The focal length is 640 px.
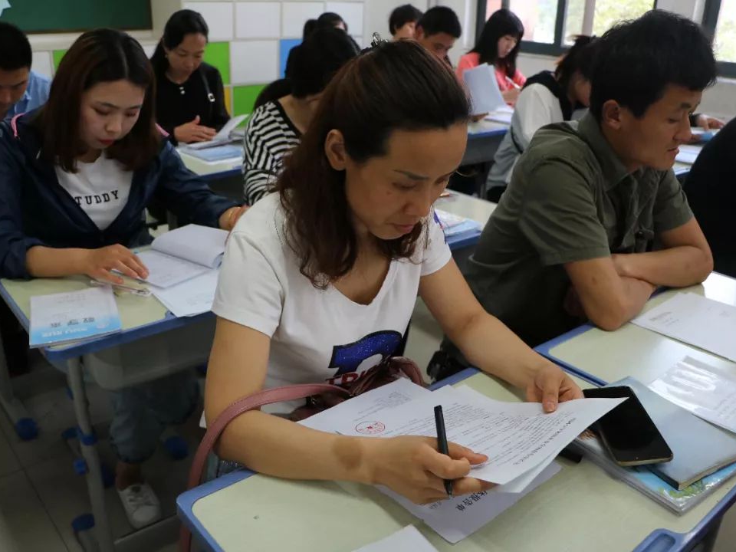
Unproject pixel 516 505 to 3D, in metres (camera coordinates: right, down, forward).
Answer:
(0.20, 0.31, 0.87)

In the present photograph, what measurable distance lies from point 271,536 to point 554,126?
116 centimetres

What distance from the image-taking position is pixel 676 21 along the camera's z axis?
1332 mm

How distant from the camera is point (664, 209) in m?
1.66

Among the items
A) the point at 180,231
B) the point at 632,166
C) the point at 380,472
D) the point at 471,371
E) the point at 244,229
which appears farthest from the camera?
the point at 180,231

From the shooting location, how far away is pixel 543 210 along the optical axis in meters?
1.41

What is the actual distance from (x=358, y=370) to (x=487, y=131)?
9.10 ft

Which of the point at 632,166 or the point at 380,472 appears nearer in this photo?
the point at 380,472

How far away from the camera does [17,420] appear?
2.17 m

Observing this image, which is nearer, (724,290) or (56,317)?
(56,317)

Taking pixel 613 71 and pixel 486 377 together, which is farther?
pixel 613 71

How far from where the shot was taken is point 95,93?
1.60 metres

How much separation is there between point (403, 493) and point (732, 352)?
0.84 m

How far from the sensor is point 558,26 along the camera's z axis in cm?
541

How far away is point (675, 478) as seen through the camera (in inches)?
35.3

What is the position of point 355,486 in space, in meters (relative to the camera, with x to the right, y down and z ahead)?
(-0.02, 0.29, 0.88)

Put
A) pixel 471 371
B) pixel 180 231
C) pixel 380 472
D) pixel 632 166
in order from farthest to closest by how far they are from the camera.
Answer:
pixel 180 231 → pixel 632 166 → pixel 471 371 → pixel 380 472

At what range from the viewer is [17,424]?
214 cm

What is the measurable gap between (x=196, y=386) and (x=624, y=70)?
4.78ft

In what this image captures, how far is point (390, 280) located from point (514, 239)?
0.51 m

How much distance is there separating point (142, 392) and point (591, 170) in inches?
50.6

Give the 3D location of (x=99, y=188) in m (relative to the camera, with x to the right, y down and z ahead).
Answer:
(-0.76, -0.25, 1.79)

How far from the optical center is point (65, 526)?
1.79 metres
